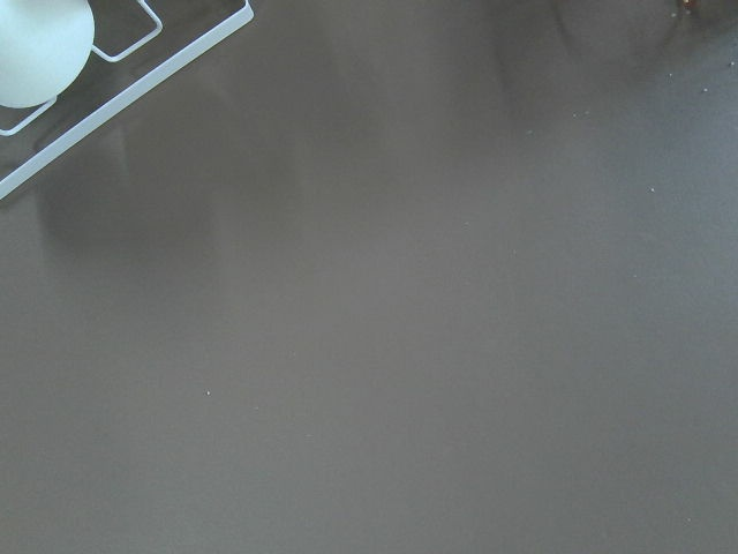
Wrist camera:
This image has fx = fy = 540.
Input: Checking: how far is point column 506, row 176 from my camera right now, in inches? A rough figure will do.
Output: 14 in
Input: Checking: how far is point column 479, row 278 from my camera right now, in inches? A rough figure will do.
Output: 14 in
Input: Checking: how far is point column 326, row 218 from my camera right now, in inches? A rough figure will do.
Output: 14 in
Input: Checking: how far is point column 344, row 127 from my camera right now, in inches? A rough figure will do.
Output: 14 in
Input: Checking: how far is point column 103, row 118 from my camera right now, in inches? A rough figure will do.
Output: 15 in
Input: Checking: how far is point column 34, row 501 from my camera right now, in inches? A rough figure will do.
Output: 14 in
